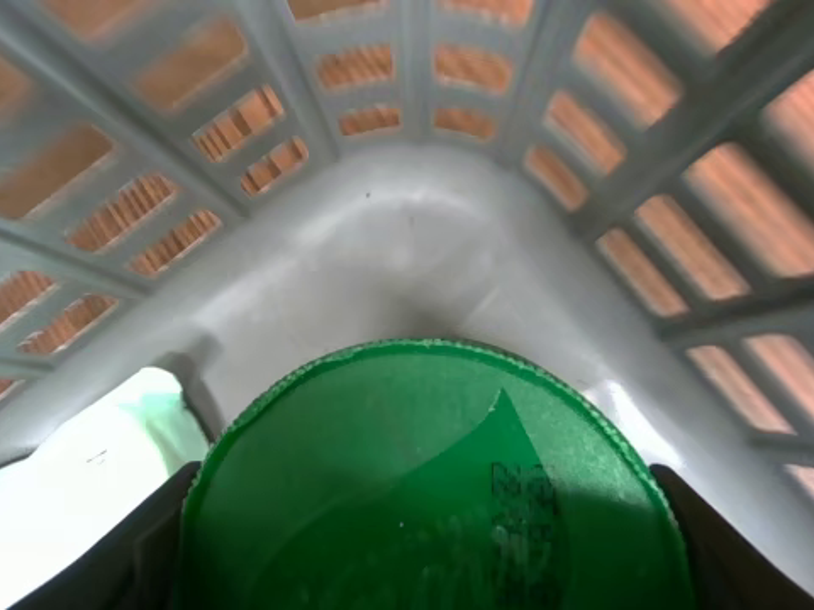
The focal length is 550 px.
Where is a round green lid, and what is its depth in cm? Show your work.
Location: (421, 482)
Edges: (199, 475), (648, 475)
Size in the image = 648 − 199 = 449 px
True size ≈ 5.8 cm
Depth = focal length × true size / size in the image = 550 × 5.8 / 449 = 7.1 cm
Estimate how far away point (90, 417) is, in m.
0.153
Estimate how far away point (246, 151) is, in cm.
13.5
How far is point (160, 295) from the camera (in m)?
0.163
